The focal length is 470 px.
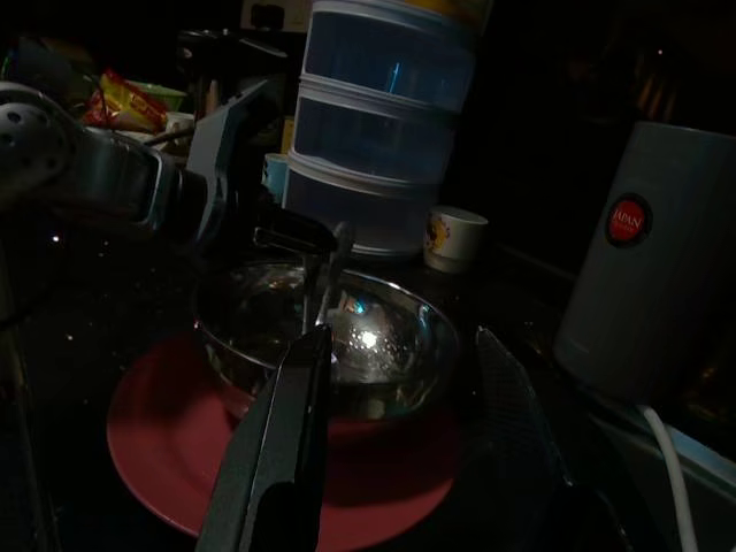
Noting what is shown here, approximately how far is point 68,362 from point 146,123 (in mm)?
815

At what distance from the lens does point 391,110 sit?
0.579m

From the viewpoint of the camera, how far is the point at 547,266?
2.049 feet

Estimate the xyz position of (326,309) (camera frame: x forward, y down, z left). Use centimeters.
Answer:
(32.8, 3.1, 3.0)

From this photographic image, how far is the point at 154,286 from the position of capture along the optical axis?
44.9cm

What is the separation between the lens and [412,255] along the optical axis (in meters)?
0.659

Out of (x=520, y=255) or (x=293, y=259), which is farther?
(x=520, y=255)

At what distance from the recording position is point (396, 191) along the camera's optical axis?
60.9 cm

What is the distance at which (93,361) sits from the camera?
1.085 ft

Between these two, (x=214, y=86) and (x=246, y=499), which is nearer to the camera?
(x=246, y=499)

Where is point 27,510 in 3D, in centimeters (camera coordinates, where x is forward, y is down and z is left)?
(22.3, 11.7, 16.3)

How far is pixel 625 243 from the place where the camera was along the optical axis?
1.304 feet

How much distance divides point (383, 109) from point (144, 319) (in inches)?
14.38

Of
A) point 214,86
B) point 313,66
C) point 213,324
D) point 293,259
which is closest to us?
point 213,324

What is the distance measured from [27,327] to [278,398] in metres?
0.367

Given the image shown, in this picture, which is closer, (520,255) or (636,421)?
(636,421)

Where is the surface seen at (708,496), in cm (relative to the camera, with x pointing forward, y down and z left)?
(37.6, 18.7, -27.5)

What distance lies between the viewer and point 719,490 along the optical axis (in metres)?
0.381

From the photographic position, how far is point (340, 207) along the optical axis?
61.4cm

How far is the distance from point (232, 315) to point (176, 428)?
2.98 inches

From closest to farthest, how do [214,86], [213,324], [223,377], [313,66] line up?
1. [223,377]
2. [213,324]
3. [313,66]
4. [214,86]

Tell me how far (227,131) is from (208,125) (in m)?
0.021

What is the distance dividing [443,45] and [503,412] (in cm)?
56.4
